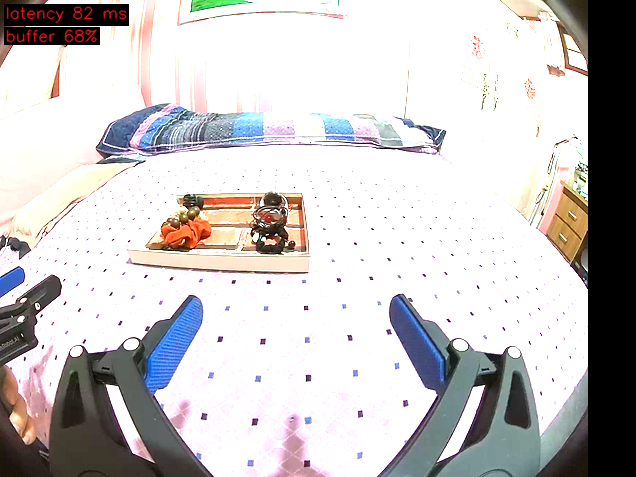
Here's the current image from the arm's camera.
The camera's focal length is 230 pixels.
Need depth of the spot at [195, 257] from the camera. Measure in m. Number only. 0.335
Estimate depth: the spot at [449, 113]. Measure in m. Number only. 1.048
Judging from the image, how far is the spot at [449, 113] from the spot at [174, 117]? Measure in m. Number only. 1.862
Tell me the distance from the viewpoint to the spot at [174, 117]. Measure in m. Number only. 1.297
